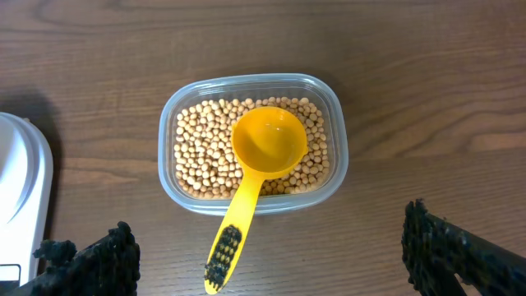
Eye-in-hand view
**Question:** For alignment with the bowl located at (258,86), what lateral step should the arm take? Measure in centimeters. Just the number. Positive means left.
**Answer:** +0.3

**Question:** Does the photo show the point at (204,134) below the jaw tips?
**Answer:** no

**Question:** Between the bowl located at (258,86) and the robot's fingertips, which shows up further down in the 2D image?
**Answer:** the robot's fingertips

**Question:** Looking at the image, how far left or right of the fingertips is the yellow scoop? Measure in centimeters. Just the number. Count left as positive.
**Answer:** -0.7

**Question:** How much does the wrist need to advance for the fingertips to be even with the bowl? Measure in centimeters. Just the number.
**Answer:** 17.4

